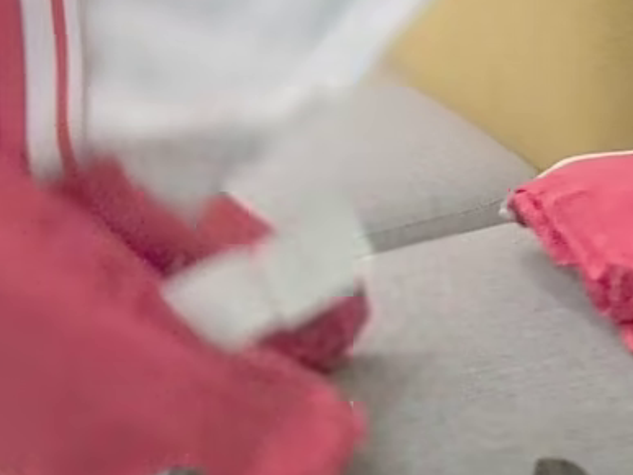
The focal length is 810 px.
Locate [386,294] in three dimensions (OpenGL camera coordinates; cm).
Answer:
(3.4, -2.7, -39.3)

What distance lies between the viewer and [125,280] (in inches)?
9.04

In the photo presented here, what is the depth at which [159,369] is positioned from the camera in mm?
229

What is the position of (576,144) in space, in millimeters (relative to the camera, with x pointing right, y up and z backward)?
(212, 73, -683)

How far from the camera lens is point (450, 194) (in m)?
0.661

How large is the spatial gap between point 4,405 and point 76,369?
0.026 meters

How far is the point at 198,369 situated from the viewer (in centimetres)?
23.3

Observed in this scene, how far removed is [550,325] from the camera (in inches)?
12.79

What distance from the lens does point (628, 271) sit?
0.970ft

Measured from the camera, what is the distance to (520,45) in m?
0.776

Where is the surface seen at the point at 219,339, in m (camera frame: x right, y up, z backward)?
(-0.028, -0.030, -0.237)

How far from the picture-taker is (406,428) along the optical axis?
275mm

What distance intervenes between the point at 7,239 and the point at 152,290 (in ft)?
0.129

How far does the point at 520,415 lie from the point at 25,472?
161mm

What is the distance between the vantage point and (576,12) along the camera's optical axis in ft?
2.128
